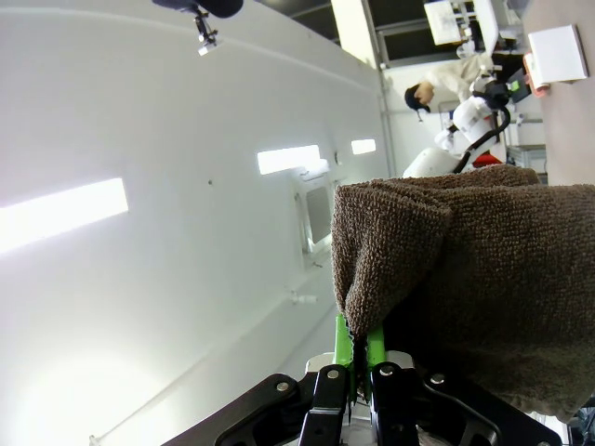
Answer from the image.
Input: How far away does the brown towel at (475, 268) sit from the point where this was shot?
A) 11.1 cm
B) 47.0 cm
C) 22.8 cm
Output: A)
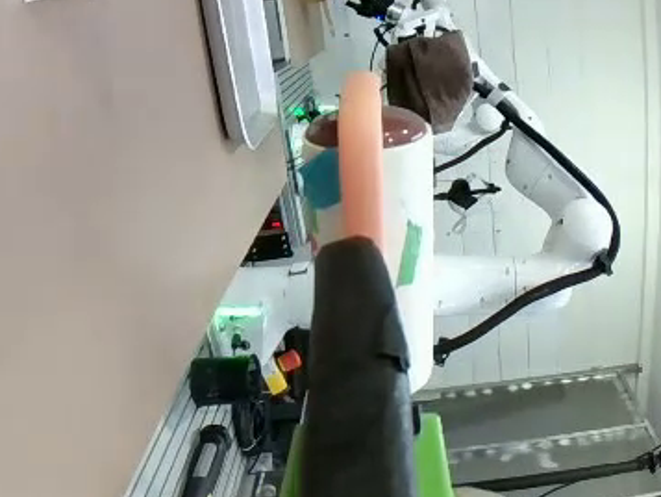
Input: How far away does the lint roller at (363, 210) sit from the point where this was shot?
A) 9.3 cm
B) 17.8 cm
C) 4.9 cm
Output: B)
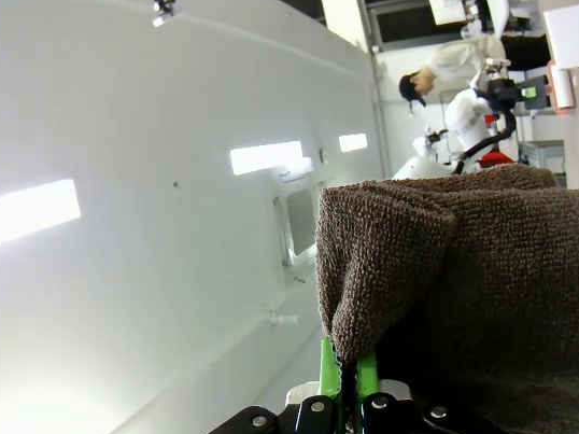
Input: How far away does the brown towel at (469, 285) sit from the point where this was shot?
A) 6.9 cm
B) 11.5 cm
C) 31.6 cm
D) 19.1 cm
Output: B)
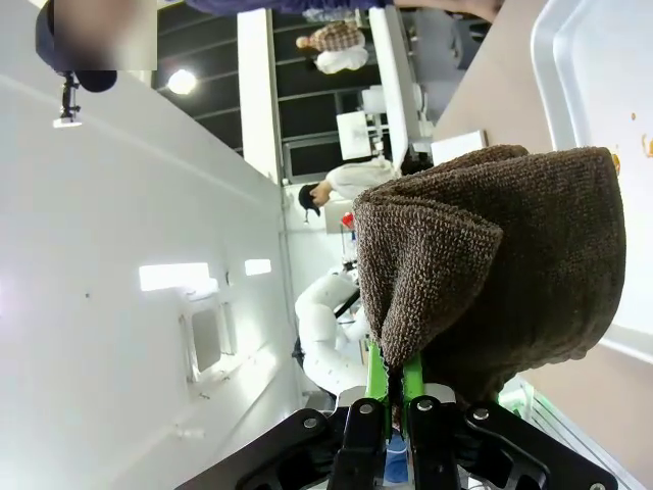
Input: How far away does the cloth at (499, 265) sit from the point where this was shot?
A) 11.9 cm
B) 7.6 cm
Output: A)
